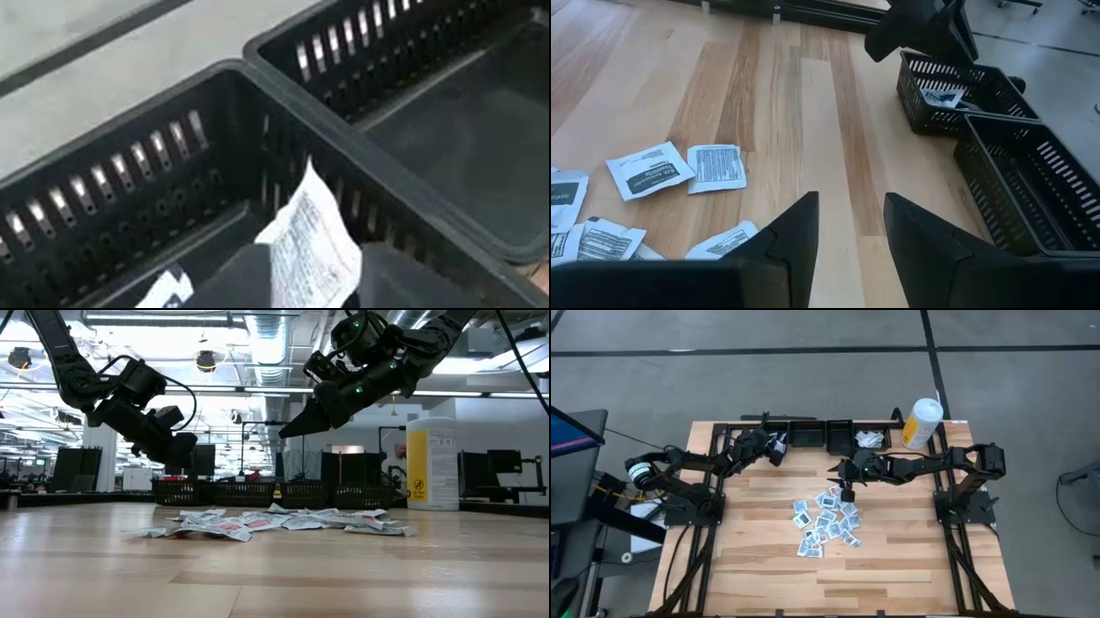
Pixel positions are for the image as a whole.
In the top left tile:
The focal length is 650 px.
[request] Which of the point at 460,116 and the packet at pixel 305,269 is at the front, depth-wise? Answer in a sentence.
[reply] Of the packet at pixel 305,269 and the point at 460,116, the one nearer the lens is the packet at pixel 305,269.
[request] Which of the point at 293,306 and the point at 42,59 is at the front, depth-wise? Answer in a sentence.
[reply] Of the point at 42,59 and the point at 293,306, the one nearer the lens is the point at 293,306.
[request] Which of the point at 178,64 and the point at 391,36 is at the front, depth-wise? Answer in a sentence.
[reply] Of the point at 391,36 and the point at 178,64, the one nearer the lens is the point at 391,36.
[request] Depth reading at the point at 293,154, in m? Answer in a sentence.
[reply] Relative to the camera, the point at 293,154 sits at a depth of 0.192 m.
[request] From this vantage point, how far off is the point at 42,295, in m? Answer in a sentence.
[reply] From the lens, the point at 42,295 is about 0.198 m away.
